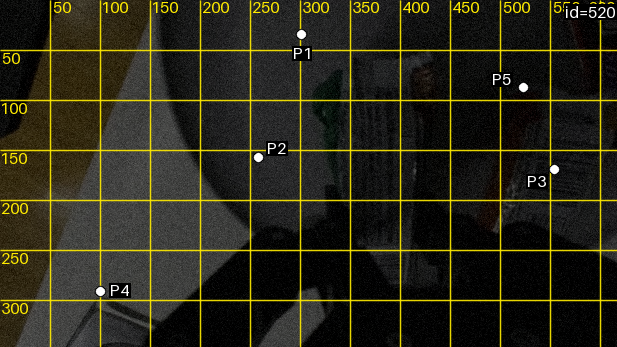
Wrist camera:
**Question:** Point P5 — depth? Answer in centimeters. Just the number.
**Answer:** 17.2

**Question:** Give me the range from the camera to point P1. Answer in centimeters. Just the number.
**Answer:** 17.1

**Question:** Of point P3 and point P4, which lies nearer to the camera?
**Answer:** point P3

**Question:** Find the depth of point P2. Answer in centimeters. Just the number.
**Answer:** 20.3

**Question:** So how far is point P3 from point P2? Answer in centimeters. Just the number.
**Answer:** 14.8

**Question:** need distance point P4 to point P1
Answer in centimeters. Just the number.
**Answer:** 25.7

